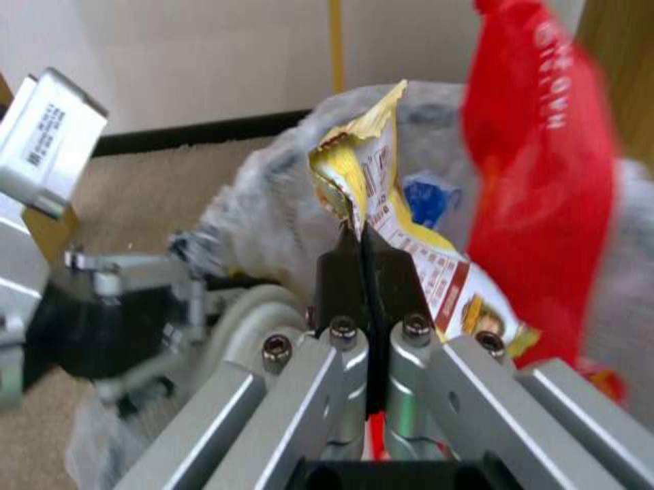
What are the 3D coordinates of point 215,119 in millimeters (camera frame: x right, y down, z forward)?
(-309, -250, 903)

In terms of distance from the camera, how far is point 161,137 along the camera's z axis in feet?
2.94

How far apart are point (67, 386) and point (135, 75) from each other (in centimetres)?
59.9

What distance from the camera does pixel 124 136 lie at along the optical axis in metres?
0.89

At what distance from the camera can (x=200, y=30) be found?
0.80 meters

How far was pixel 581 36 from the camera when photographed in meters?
0.72

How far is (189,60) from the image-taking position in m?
0.83

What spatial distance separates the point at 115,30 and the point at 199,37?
0.20 meters

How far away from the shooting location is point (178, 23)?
2.579 feet

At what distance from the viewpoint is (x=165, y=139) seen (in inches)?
35.35

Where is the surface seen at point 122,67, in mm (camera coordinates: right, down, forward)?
(-518, -327, 823)

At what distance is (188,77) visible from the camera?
2.775ft

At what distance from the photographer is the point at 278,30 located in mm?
810

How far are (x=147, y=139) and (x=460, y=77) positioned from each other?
0.86 metres

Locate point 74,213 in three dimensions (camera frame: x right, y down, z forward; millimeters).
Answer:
(-581, -46, 746)
